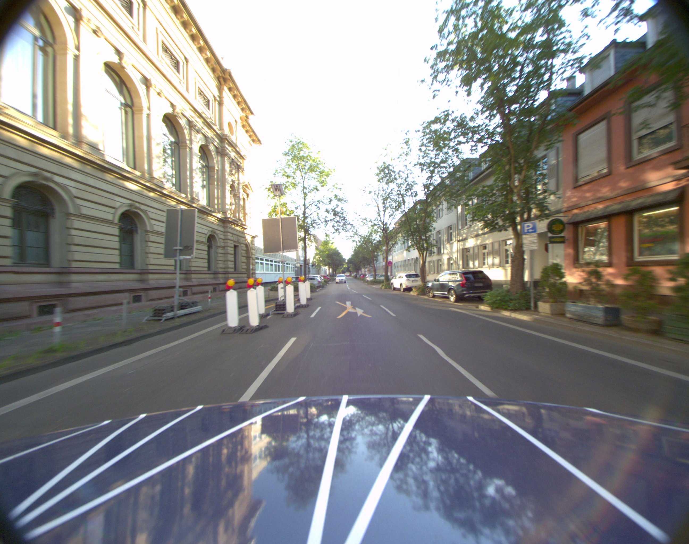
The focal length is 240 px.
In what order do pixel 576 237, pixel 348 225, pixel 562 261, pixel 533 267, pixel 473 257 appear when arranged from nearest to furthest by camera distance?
pixel 576 237 < pixel 562 261 < pixel 533 267 < pixel 473 257 < pixel 348 225

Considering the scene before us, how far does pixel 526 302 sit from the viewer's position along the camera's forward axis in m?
9.12

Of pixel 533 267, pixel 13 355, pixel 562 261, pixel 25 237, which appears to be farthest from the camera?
pixel 533 267

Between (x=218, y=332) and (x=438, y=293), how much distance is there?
40.2 ft

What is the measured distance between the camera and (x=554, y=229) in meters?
11.1

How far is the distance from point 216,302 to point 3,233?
880 centimetres

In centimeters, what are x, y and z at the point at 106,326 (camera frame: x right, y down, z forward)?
(-795, 173, 803)

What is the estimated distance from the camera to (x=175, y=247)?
940cm

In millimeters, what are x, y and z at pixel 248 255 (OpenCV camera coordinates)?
(-10057, -1987, 24885)

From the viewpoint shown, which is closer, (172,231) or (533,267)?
(172,231)

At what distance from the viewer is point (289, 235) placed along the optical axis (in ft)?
35.5

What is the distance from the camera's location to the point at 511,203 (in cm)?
946

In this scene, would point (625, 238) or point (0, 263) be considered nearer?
point (0, 263)

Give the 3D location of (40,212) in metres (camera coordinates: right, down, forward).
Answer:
(-9.60, -1.97, 7.61)

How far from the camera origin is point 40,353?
5.47 m

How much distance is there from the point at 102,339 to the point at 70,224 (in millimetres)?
4502

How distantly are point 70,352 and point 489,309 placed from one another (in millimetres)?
13177

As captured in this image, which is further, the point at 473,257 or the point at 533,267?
the point at 473,257

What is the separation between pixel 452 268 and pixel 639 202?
14920 millimetres

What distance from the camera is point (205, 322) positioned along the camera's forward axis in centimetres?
955

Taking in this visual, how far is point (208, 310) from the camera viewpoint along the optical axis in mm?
11296

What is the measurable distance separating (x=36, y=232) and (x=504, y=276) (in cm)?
2182

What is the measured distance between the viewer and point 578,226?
10.6m
